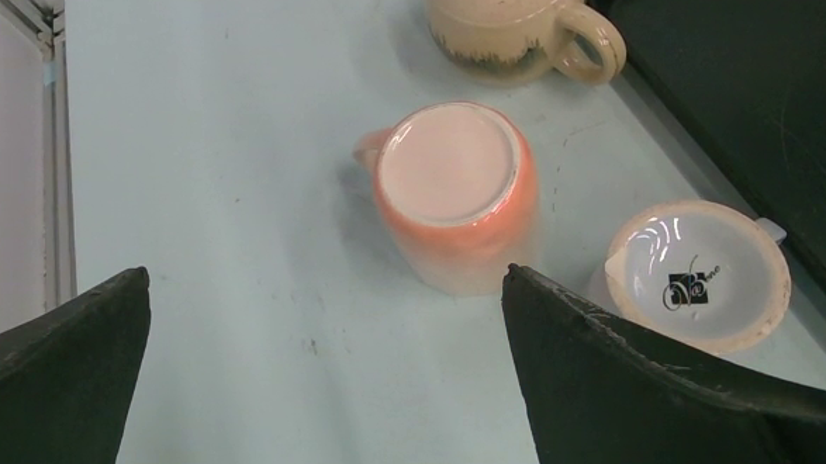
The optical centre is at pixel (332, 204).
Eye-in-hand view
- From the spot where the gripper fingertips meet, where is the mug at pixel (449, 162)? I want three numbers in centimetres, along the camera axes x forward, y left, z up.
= 15.7, -6.1, 4.0
